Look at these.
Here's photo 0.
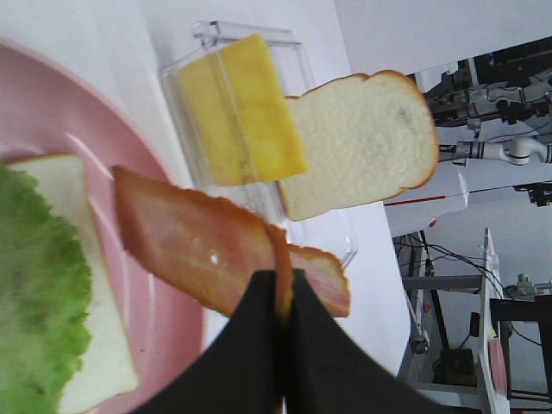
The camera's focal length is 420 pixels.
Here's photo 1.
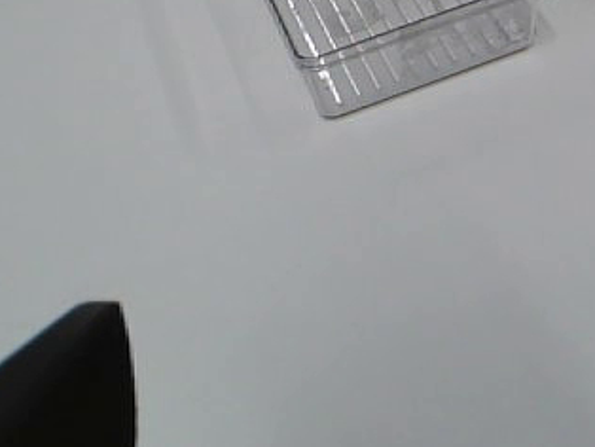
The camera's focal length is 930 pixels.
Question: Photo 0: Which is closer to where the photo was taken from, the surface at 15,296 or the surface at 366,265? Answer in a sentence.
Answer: Of the surface at 366,265 and the surface at 15,296, the one nearer the lens is the surface at 15,296.

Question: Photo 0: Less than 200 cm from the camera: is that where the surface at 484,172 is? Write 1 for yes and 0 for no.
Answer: 1

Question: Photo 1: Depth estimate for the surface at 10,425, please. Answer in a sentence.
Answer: The depth of the surface at 10,425 is 9.3 cm.

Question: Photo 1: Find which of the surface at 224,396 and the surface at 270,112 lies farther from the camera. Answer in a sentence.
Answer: Of the pair the surface at 224,396 and the surface at 270,112, the one farther out is the surface at 270,112.

